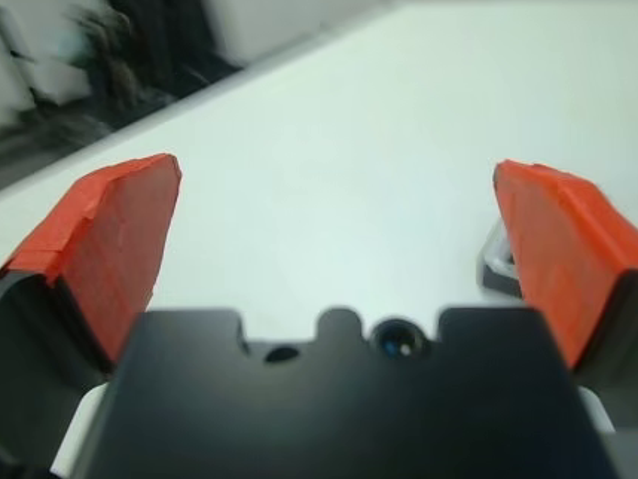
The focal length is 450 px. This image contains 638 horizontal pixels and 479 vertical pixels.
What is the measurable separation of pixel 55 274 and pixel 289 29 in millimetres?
3223

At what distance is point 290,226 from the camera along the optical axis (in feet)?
1.238

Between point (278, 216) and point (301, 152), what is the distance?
11.9 cm

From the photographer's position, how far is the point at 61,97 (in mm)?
2774

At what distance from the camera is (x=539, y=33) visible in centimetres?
65.4

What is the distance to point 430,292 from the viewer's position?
291 mm

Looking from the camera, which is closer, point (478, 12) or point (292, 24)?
point (478, 12)

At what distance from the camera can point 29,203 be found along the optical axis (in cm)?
51.2

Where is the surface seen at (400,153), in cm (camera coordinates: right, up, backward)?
(8.2, 8.6, -44.2)

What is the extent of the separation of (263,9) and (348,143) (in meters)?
2.743

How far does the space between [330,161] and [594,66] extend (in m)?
0.352

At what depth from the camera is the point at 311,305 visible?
11.88 inches

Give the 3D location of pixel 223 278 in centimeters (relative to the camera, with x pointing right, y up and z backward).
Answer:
(-7.1, -2.9, -34.0)

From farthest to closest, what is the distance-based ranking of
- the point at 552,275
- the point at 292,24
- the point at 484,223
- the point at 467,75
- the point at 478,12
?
the point at 292,24 → the point at 478,12 → the point at 467,75 → the point at 484,223 → the point at 552,275

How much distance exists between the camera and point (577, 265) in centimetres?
8.4

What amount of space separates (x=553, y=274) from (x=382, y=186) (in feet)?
1.021

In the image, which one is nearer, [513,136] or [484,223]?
[484,223]

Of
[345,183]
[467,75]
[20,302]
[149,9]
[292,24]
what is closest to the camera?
[20,302]

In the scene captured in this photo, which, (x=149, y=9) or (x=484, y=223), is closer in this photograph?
(x=484, y=223)

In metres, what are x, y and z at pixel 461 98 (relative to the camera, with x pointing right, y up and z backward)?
(0.170, 0.167, -0.517)

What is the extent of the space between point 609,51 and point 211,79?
1.867 meters

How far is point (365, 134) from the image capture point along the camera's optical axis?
1.611 feet

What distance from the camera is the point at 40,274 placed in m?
0.074
